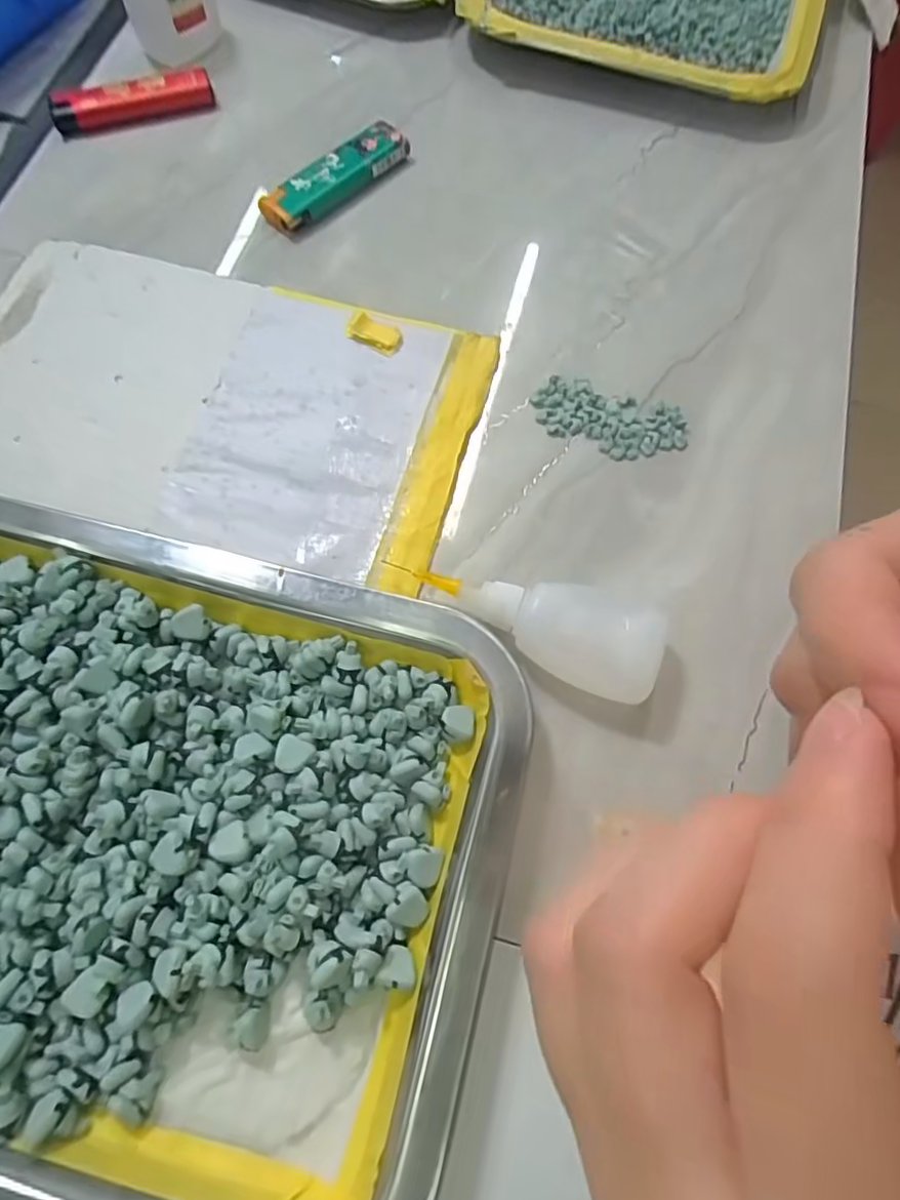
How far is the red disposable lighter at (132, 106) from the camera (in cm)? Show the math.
Opposite edges: (50, 118), (214, 89)
True size ≈ 8.4 cm
Size in the image = √((214 - 50)² + (118 - 89)²) = 167 px
Focal length ≈ 650 px
Depth = focal length · true size / size in the image = 650 · 8.4 / 167 = 32.7 cm
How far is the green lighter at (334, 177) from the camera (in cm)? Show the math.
Opposite edges: (269, 224), (403, 134)
True size ≈ 7.8 cm
Size in the image = √((403 - 269)² + (224 - 134)²) = 161 px
Depth = focal length · true size / size in the image = 650 · 7.8 / 161 = 31.5 cm
